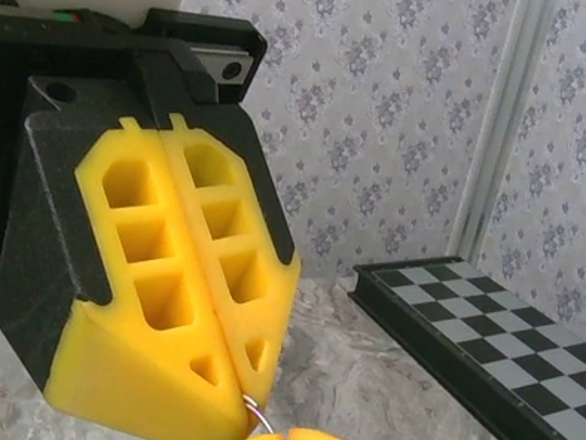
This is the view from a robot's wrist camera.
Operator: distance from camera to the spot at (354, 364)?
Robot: 24.4 in
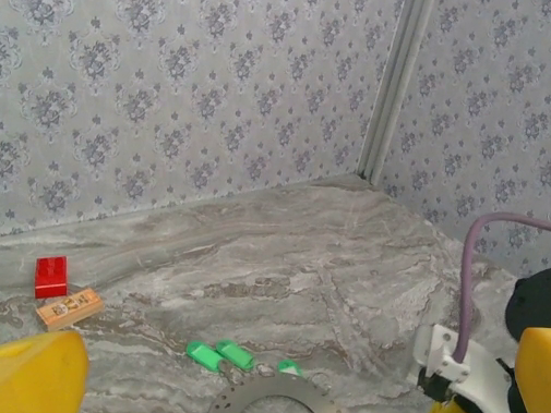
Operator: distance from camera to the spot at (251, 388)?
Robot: 17.3 in
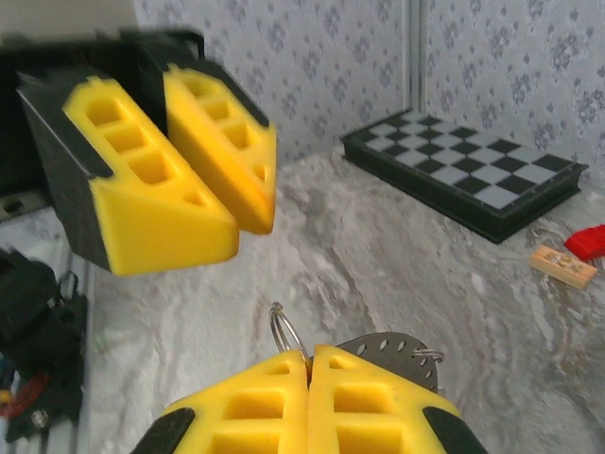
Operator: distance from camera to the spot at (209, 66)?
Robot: 5.3 in
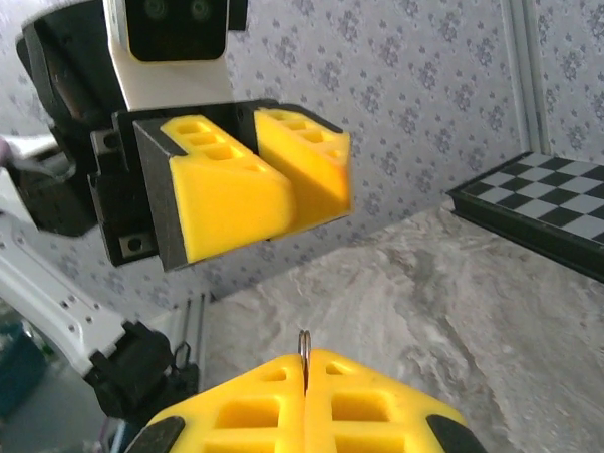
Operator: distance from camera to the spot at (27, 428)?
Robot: 23.9 in
